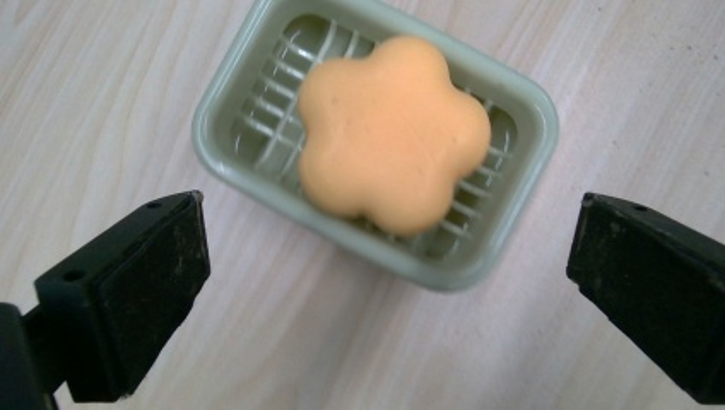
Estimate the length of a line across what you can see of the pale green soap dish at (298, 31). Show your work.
True span: about 12.1 cm
Edge pixels: (228, 52), (520, 206)
Span in the image = sqrt((520 - 228)^2 + (206 - 52)^2) = 330 px
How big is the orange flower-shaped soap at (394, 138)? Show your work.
True span: about 6.3 cm
Edge pixels: (299, 171), (482, 109)
Span in the image = sqrt((482 - 299)^2 + (171 - 109)^2) = 193 px
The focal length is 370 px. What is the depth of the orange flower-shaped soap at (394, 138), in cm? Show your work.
Distance from the camera = focal length * true span / span in the image = 370 * 6.3 / 193 = 12.1 cm
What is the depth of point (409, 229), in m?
0.118
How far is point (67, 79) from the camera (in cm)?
16.9
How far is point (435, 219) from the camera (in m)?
0.117
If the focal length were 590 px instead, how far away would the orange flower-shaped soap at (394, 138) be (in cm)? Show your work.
Distance from the camera = focal length * true span / span in the image = 590 * 6.3 / 193 = 19.3 cm
